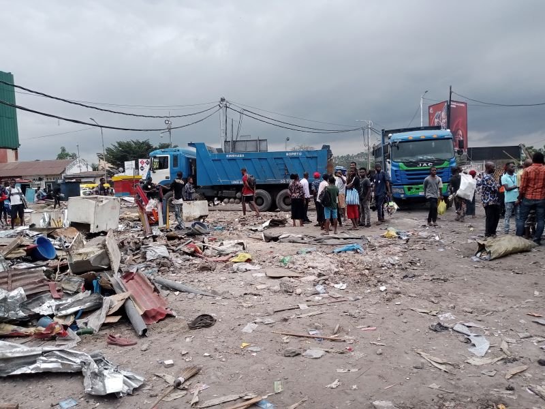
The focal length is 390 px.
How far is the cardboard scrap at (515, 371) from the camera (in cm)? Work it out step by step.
Opposite edges: (505, 378), (527, 366)
Physical span ≈ 20.1 cm
Apparent span = √((527 - 505)² + (378 - 366)²) = 25 px
Depth = focal length · physical span / apparent span = 390 · 20.1 / 25 = 313.6 cm
